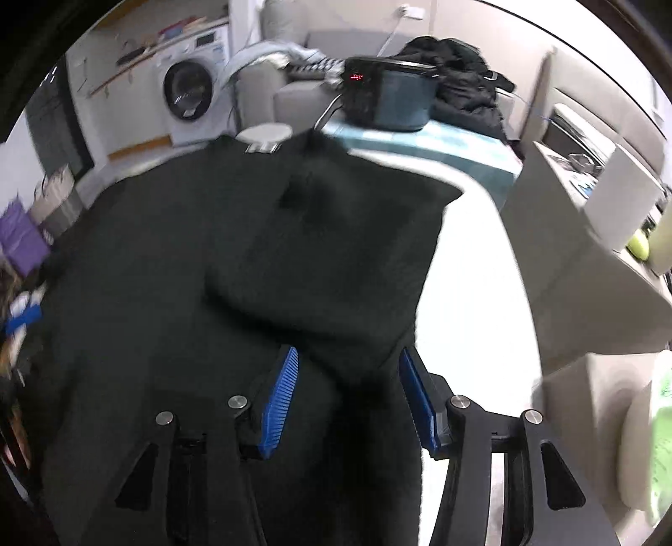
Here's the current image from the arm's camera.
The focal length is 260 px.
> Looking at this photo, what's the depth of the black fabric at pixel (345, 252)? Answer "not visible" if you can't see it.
20.3 cm
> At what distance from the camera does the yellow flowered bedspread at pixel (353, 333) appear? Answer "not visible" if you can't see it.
not visible
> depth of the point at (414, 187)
27.4 cm
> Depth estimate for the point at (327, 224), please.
22.6 cm
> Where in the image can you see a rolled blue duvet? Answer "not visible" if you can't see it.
not visible
